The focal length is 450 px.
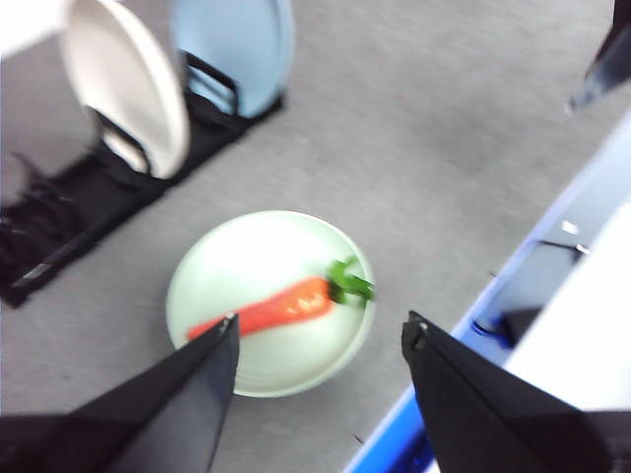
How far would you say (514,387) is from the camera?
0.285 ft

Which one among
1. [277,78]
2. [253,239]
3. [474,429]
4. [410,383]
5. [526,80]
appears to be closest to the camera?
[474,429]

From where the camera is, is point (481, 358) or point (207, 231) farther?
point (207, 231)

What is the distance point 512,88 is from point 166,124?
479mm

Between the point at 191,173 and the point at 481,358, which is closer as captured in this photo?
the point at 481,358

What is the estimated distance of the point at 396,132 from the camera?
603mm

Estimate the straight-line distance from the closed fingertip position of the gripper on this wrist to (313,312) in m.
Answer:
0.326

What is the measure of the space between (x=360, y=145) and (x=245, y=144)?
0.153m

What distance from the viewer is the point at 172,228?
527mm

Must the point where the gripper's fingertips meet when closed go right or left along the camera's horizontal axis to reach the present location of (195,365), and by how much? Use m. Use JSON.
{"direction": "left", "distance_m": 0.027}

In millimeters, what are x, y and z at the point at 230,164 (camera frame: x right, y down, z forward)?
(-120, -95, 579)

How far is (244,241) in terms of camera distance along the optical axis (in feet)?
1.631

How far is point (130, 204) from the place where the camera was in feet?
1.718

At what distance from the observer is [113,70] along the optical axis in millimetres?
516

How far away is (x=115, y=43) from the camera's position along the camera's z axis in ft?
1.592

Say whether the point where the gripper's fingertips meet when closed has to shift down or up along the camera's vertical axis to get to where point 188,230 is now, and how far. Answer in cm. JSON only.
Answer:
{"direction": "up", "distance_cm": 3.5}

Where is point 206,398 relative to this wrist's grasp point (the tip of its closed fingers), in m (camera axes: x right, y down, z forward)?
(-0.026, 0.010, -0.030)

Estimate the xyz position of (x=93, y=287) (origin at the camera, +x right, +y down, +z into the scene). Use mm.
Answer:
(-248, 54, 487)

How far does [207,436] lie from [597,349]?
0.443 meters

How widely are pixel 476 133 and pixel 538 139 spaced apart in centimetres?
7.9

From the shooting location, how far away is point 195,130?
0.597 m

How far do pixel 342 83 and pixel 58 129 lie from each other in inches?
15.87

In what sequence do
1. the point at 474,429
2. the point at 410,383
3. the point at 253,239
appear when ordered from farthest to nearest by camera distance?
1. the point at 253,239
2. the point at 410,383
3. the point at 474,429

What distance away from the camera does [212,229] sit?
525 mm

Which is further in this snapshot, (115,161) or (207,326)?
(115,161)

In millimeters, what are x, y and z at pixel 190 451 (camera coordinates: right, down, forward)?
(-28, 45, 95)

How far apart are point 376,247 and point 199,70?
32.8 centimetres
